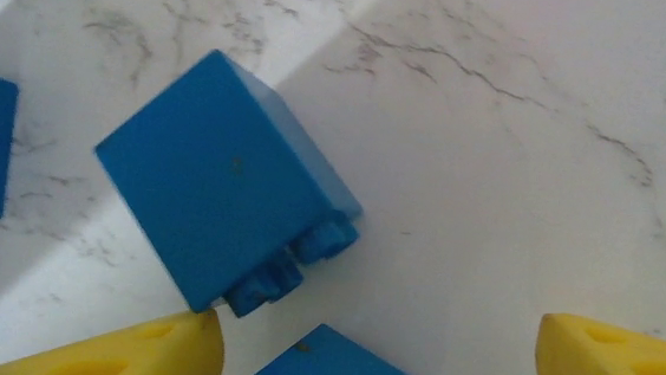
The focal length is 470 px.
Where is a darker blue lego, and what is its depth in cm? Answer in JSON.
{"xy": [237, 200], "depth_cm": 8.2}
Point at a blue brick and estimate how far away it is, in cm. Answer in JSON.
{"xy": [8, 90], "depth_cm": 12.9}
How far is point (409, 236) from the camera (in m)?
0.108
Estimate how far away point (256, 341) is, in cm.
11.0
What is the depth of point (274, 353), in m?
0.109
